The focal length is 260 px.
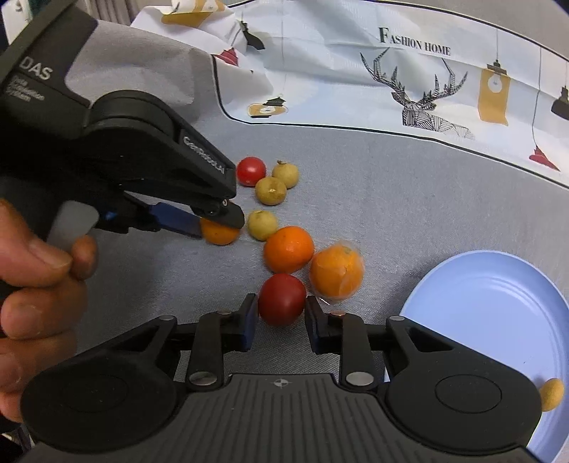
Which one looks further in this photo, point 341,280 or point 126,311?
point 126,311

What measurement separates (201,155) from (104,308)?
0.602ft

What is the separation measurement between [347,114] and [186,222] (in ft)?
0.940

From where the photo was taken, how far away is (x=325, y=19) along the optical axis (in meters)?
0.323

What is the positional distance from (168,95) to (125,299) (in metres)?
0.223

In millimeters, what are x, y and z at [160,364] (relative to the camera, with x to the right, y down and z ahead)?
(-35, 36, 64)

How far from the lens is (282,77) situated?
16.45 inches

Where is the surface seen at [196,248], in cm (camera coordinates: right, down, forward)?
(-7.7, 0.9, 23.0)

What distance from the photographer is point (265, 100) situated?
0.417 m

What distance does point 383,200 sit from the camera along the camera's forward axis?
247mm

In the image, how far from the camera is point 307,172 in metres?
0.283

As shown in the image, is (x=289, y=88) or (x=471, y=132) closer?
(x=471, y=132)

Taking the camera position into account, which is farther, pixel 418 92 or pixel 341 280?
pixel 418 92

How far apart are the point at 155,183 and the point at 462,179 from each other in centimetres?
31.1

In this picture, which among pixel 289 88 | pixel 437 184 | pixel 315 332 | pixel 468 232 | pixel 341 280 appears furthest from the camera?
pixel 289 88

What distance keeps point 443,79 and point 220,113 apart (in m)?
0.375

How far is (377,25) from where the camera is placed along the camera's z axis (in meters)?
0.306

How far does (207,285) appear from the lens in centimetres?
20.6

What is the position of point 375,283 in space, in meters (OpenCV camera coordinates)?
(0.073, 0.035, 0.196)

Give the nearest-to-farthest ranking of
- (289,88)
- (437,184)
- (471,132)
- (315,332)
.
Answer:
(315,332) → (437,184) → (471,132) → (289,88)

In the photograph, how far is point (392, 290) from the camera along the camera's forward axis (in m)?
0.191

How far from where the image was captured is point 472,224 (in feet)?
0.712

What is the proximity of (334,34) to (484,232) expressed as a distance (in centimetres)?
37.4
